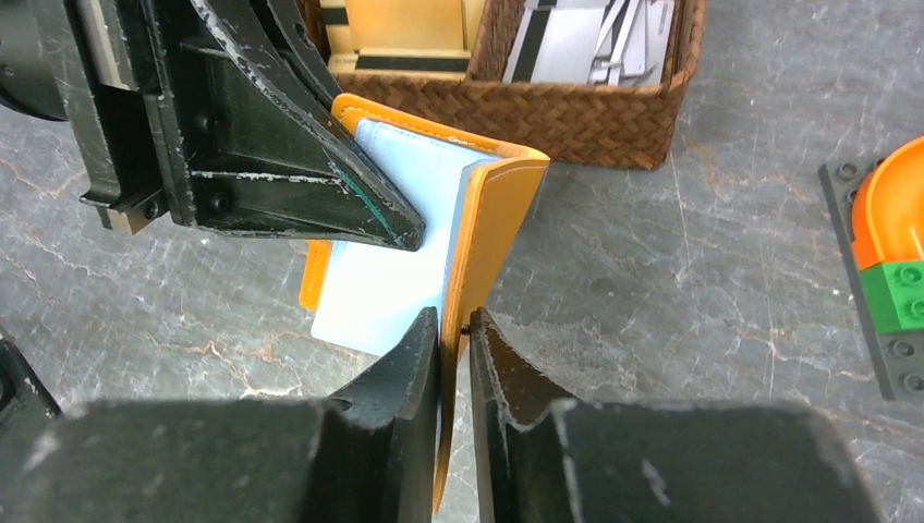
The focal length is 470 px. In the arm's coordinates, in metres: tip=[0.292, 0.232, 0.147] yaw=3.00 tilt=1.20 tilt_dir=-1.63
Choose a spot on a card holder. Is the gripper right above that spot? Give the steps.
Card holder: at (505, 179)
Where the gripper would land: (509, 360)
Gap right in the image ≈ 0.020 m
Gap up in the image ≈ 0.032 m
Image right, in the arm's axes = (cos(yaw), sin(yaw)) = (cos(3.00), sin(3.00)) = (-0.990, 0.141)
Image up, in the arm's axes = (-sin(yaw), cos(yaw)) = (-0.141, -0.990)
Move = gap right × image right + gap up × image up = 0.020 × (-0.990, 0.141) + 0.032 × (-0.141, -0.990) = (-0.024, -0.029) m
Goal = tip + move = (0.292, 0.232) + (-0.024, -0.029) = (0.268, 0.203) m
Length of the move = √((-0.024)² + (-0.029)²) = 0.038 m
Lined up (within 0.02 m)? 0.038 ≥ 0.02, so no
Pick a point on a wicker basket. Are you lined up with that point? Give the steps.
Wicker basket: at (592, 124)
Where the gripper would land: (509, 360)
Gap right in the image ≈ 0.055 m
Gap up in the image ≈ 0.119 m
Image right, in the arm's axes = (cos(yaw), sin(yaw)) = (cos(3.00), sin(3.00)) = (-0.990, 0.141)
Image up, in the arm's axes = (-sin(yaw), cos(yaw)) = (-0.141, -0.990)
Move = gap right × image right + gap up × image up = 0.055 × (-0.990, 0.141) + 0.119 × (-0.141, -0.990) = (-0.071, -0.110) m
Goal = tip + move = (0.292, 0.232) + (-0.071, -0.110) = (0.221, 0.122) m
Length of the move = √((-0.071)² + (-0.110)²) = 0.131 m
Lined up (within 0.02 m)? 0.131 ≥ 0.02, so no
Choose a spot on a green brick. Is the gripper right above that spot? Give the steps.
Green brick: at (894, 280)
Where the gripper would land: (509, 360)
Gap right in the image ≈ 0.186 m
Gap up in the image ≈ 0.029 m
Image right, in the arm's axes = (cos(yaw), sin(yaw)) = (cos(3.00), sin(3.00)) = (-0.990, 0.141)
Image up, in the arm's axes = (-sin(yaw), cos(yaw)) = (-0.141, -0.990)
Move = gap right × image right + gap up × image up = 0.186 × (-0.990, 0.141) + 0.029 × (-0.141, -0.990) = (-0.188, -0.002) m
Goal = tip + move = (0.292, 0.232) + (-0.188, -0.002) = (0.104, 0.230) m
Length of the move = √((-0.188)² + (-0.002)²) = 0.188 m
Lined up (within 0.02 m)? 0.188 ≥ 0.02, so no
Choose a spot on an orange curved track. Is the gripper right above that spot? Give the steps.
Orange curved track: at (890, 196)
Where the gripper would land: (509, 360)
Gap right in the image ≈ 0.196 m
Gap up in the image ≈ 0.071 m
Image right, in the arm's axes = (cos(yaw), sin(yaw)) = (cos(3.00), sin(3.00)) = (-0.990, 0.141)
Image up, in the arm's axes = (-sin(yaw), cos(yaw)) = (-0.141, -0.990)
Move = gap right × image right + gap up × image up = 0.196 × (-0.990, 0.141) + 0.071 × (-0.141, -0.990) = (-0.204, -0.043) m
Goal = tip + move = (0.292, 0.232) + (-0.204, -0.043) = (0.088, 0.189) m
Length of the move = √((-0.204)² + (-0.043)²) = 0.208 m
Lined up (within 0.02 m)? 0.208 ≥ 0.02, so no
